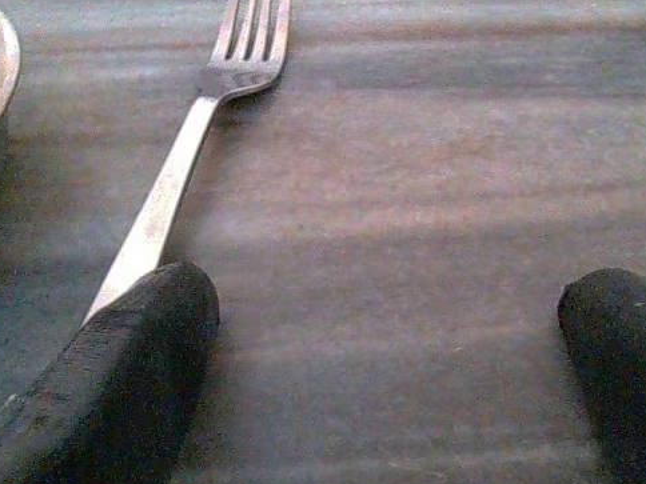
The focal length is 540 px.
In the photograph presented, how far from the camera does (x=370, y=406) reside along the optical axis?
92mm

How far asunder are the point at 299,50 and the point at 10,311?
0.11 meters

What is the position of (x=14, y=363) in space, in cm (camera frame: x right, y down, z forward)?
(-5.7, 2.2, 10.0)

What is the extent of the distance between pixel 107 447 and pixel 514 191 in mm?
98

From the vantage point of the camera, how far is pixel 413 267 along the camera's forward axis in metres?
0.11

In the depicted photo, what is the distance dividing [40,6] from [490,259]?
17.6cm

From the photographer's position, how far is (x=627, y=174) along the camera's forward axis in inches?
4.82

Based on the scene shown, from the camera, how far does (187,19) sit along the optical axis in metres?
0.18

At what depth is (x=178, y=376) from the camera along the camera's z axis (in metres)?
0.08

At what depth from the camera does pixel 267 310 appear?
10.6 cm

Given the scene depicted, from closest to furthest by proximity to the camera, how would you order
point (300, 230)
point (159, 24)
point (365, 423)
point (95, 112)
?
point (365, 423), point (300, 230), point (95, 112), point (159, 24)

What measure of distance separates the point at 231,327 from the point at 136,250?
0.02 metres

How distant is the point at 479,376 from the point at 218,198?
0.231 feet

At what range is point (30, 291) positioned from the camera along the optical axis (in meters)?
0.11

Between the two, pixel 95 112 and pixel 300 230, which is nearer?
pixel 300 230

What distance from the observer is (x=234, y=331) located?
0.10m

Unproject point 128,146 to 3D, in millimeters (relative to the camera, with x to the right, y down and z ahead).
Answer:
(-49, -24, 139)

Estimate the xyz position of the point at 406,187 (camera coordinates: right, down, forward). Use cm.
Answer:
(1.9, -1.3, 12.5)

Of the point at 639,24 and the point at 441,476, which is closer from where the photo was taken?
the point at 441,476

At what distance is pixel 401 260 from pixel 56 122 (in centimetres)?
10.2

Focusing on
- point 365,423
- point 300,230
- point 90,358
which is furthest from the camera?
point 300,230

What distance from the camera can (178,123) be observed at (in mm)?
144

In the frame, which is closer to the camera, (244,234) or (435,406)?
(435,406)
